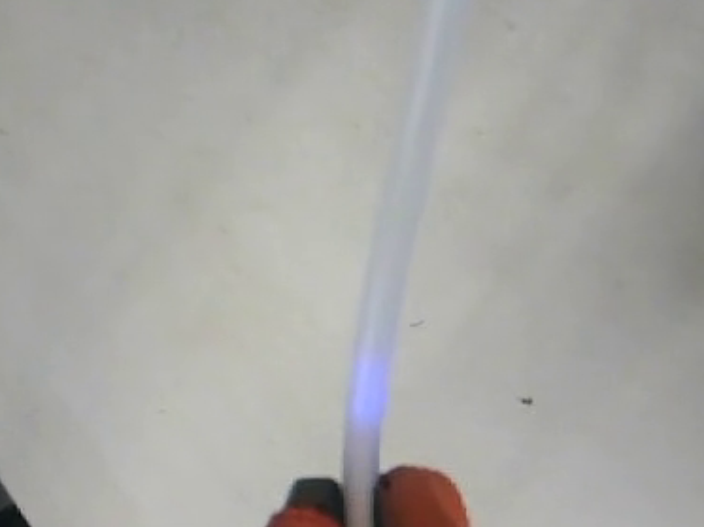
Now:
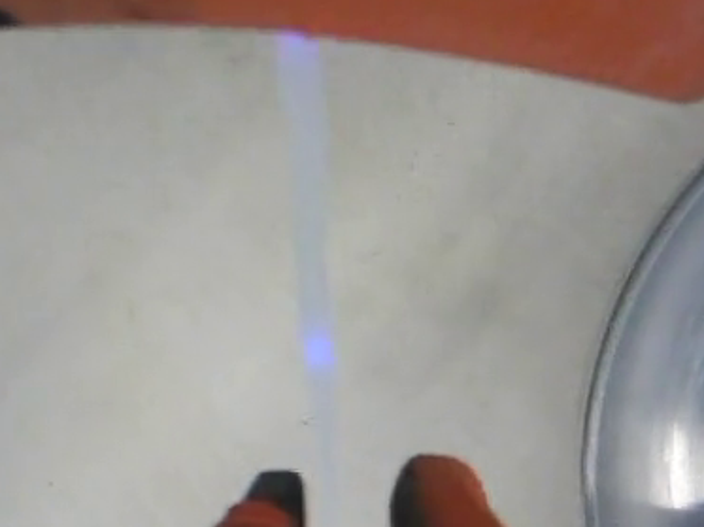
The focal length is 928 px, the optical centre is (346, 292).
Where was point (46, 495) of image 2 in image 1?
[160, 428]
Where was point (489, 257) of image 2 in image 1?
[612, 118]
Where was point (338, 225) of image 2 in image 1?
[436, 106]
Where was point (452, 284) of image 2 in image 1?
[570, 154]
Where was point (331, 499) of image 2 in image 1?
[454, 406]
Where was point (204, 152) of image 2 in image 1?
[284, 47]
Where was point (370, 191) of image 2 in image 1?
[468, 63]
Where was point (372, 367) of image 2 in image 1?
[487, 258]
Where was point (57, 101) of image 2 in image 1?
[129, 17]
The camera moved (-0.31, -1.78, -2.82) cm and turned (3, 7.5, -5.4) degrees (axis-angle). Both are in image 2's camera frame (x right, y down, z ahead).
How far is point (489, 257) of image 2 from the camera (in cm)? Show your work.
In image 1: (612, 118)
Lens distortion: small
Corrected for the turn = (612, 118) rotated by (-3, -7.5, 5.4) degrees = (495, 191)
Parallax in y = 191 − 257 = -66 px
Pixels from centre = 191 − 292 = -101 px
Depth = (focal length × move down − pixels from centre × move ahead) ÷ parallax = (928 × (-1.78) − (-101) × (-2.82)) ÷ (-66) = (-1651.84 − 284.82) ÷ (-66) = -1936.66 ÷ (-66) = 29.3 cm
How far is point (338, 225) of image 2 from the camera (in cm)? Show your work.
In image 1: (436, 106)
Lens distortion: small
Corrected for the turn = (436, 106) rotated by (-3, -7.5, 5.4) degrees = (329, 160)
Parallax in y = 160 − 225 = -65 px
Pixels from centre = 160 − 292 = -132 px
Depth = (focal length × move down − pixels from centre × move ahead) ÷ parallax = (928 × (-1.78) − (-132) × (-2.82)) ÷ (-65) = (-1651.84 − 372.24) ÷ (-65) = -2024.08 ÷ (-65) = 31.1 cm
